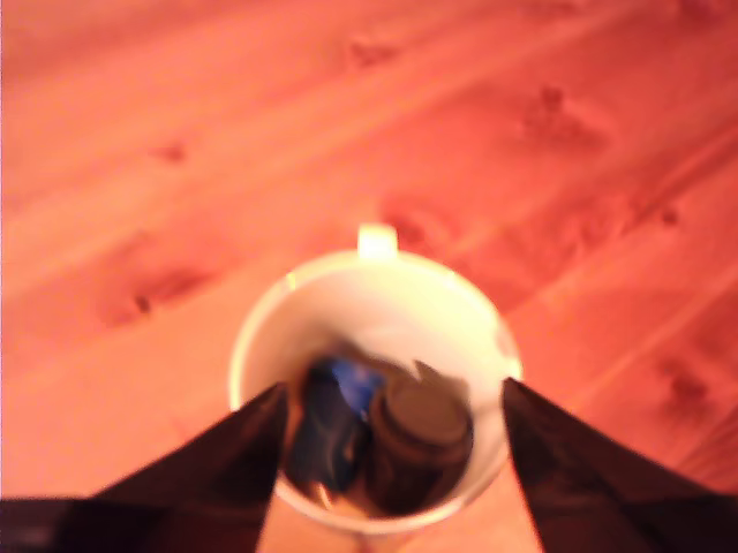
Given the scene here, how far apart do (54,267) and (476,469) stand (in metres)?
0.221

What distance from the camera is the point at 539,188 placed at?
30.1 cm

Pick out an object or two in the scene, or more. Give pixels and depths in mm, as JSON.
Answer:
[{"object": "cup", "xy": [381, 269], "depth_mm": 170}]

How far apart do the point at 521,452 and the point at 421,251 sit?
0.169 m

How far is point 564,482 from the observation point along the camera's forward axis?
3.61 inches

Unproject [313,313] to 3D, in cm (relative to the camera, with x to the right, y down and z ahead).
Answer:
(-2.0, 1.1, 17.6)

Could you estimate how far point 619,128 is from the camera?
1.091 ft

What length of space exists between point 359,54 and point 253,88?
3.07 inches

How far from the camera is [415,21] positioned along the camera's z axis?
0.381 metres

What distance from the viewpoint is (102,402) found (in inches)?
8.71

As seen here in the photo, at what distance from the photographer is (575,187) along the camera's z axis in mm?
303

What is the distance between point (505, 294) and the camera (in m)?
0.262

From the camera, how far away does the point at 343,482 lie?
0.609 feet

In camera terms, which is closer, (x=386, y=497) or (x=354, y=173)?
(x=386, y=497)

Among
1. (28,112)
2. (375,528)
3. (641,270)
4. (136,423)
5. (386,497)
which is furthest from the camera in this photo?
(28,112)

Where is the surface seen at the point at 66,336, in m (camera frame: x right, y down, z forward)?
(-0.138, 0.025, 0.236)

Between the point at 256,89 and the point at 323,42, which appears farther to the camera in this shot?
the point at 323,42

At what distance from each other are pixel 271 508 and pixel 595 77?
33.6 centimetres
